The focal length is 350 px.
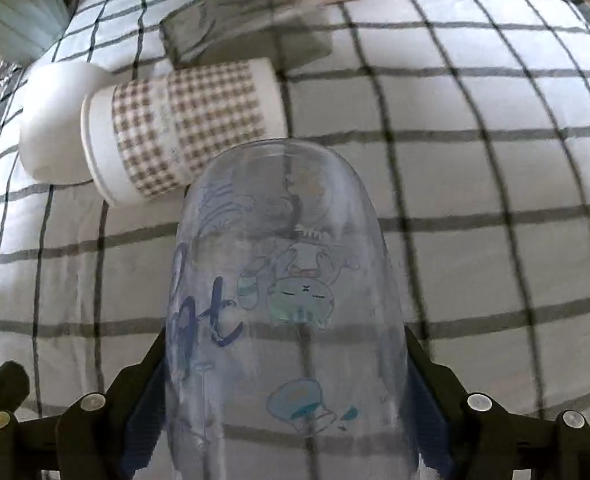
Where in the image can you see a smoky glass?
[245, 30]

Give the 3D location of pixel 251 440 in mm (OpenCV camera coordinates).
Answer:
(-9, 42, 66)

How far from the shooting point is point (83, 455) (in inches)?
2.07

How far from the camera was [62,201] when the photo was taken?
20.9cm

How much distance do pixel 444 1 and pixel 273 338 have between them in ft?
0.947

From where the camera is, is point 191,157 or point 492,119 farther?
point 492,119

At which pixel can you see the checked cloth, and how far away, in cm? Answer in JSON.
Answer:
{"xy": [508, 189], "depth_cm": 16.5}

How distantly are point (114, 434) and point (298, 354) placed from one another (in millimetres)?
47

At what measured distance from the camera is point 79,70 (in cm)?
16.4

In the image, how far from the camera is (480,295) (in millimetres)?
152

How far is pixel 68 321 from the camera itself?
0.180 meters

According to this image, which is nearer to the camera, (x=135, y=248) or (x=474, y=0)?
(x=135, y=248)

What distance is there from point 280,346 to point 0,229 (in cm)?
27.9

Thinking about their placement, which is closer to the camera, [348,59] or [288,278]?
[288,278]

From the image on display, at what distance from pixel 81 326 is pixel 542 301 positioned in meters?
0.255

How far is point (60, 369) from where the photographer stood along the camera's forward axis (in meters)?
0.171

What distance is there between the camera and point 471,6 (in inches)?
8.41

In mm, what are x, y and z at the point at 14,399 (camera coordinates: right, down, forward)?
(-123, 70, 106)

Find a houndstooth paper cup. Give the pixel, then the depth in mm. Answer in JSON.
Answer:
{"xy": [182, 138], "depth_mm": 147}

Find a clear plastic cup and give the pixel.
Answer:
[285, 333]

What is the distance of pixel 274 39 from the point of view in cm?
18.1
